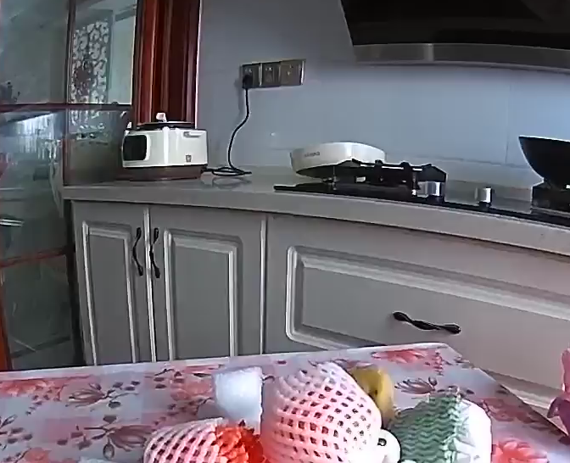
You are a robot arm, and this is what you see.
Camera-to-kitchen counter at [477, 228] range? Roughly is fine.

About 0.82 meters

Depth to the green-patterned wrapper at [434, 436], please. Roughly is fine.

About 0.41 meters

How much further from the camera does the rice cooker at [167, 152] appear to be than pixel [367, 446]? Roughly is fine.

About 1.29 meters

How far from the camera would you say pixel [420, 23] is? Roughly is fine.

About 1.30 meters

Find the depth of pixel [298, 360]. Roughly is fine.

About 0.71 meters

